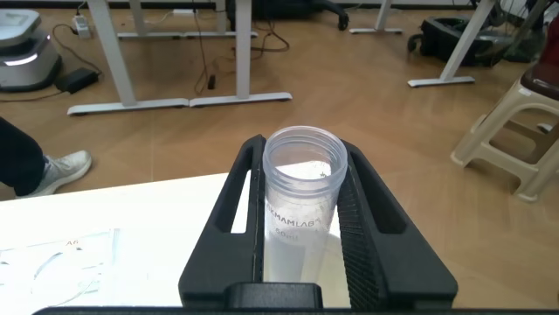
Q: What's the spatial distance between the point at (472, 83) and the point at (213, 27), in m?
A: 2.10
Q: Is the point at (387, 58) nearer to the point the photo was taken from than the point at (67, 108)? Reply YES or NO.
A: NO
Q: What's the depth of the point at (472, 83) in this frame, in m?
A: 2.09
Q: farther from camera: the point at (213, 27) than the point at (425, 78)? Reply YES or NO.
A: YES
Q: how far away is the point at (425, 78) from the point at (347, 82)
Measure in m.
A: 0.65
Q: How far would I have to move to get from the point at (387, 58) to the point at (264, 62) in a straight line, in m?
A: 1.02
